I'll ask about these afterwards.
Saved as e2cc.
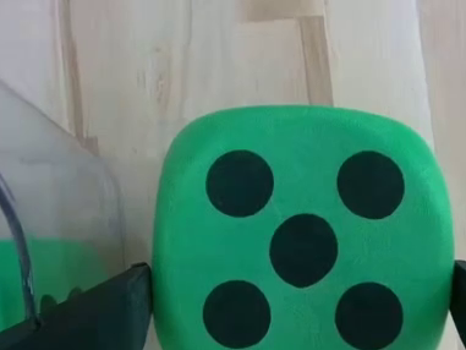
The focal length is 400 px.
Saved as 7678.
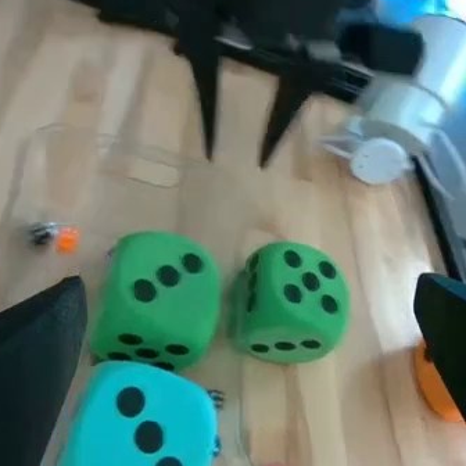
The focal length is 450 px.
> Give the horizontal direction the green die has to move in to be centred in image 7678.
right
